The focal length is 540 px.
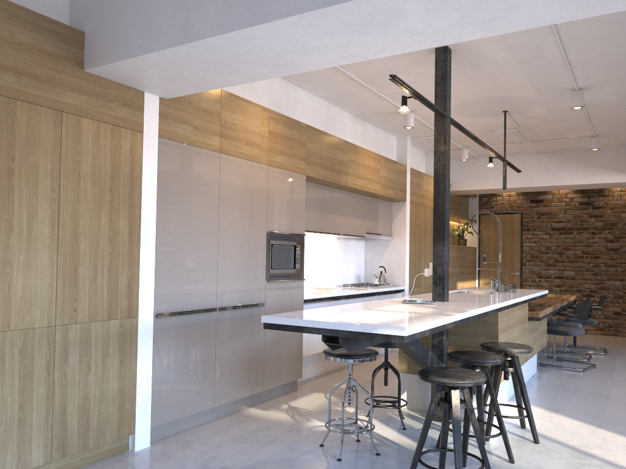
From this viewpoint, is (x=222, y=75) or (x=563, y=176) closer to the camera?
(x=222, y=75)

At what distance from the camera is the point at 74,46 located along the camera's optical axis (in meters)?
3.00

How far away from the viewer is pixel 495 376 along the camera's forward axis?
3771mm

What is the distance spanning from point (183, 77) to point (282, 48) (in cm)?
75

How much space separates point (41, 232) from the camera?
283 centimetres

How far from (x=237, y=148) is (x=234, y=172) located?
197mm

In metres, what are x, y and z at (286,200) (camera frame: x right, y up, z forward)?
(-0.23, 0.37, 4.78)

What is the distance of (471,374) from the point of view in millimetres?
2829

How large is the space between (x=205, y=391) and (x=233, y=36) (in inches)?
97.6

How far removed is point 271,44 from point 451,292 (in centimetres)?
358

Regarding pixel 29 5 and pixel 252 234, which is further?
pixel 252 234

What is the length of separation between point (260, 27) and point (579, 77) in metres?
3.55

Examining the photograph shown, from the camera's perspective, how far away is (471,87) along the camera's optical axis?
5128 millimetres

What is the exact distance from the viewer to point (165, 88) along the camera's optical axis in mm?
3353

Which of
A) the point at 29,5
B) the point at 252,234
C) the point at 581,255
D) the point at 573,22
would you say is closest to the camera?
the point at 29,5

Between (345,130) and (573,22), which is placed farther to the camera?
(345,130)

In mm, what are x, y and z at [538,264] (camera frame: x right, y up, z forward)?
(4060, -383, 9743)

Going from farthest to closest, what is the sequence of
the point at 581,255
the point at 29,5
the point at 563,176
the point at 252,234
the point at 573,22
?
the point at 581,255 > the point at 563,176 > the point at 252,234 > the point at 573,22 > the point at 29,5

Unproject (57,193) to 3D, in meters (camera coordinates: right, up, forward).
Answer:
(-1.37, 0.26, 2.91)

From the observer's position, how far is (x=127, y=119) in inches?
130

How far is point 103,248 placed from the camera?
316 cm

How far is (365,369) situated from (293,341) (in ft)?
4.80

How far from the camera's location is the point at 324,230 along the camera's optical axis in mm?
5751
